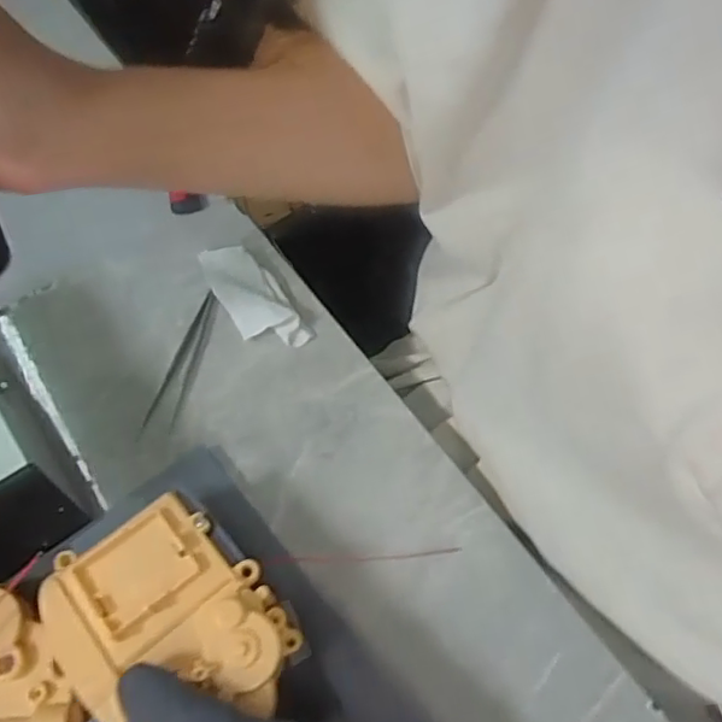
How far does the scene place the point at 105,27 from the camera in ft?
2.42

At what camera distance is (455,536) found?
1.122 ft

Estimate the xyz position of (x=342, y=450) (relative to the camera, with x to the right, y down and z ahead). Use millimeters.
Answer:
(-10, 46, 364)

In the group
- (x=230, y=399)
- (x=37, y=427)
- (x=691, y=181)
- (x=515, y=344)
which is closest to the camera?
(x=691, y=181)

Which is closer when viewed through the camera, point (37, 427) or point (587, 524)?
point (587, 524)

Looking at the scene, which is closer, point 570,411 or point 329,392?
point 570,411

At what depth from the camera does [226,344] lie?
39.4 centimetres

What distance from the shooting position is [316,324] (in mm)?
402

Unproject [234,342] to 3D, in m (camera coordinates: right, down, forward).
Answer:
(-0.073, -0.011, 0.395)

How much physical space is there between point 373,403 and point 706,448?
201 mm

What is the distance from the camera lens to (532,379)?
289 millimetres

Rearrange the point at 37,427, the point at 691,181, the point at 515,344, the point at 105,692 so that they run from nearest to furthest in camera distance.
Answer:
the point at 691,181, the point at 105,692, the point at 515,344, the point at 37,427

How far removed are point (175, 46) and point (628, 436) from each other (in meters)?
0.75

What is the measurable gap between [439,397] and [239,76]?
0.22 meters

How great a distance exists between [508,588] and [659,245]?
19.2cm

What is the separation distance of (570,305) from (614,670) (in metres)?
0.17

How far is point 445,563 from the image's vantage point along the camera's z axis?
33.4cm

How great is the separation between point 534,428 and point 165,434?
192 millimetres

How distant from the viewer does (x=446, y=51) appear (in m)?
0.26

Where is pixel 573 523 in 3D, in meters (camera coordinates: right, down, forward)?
(0.088, 0.067, 0.288)

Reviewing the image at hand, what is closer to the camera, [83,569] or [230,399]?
[83,569]

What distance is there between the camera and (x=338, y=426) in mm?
373

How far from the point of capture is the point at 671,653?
0.836ft
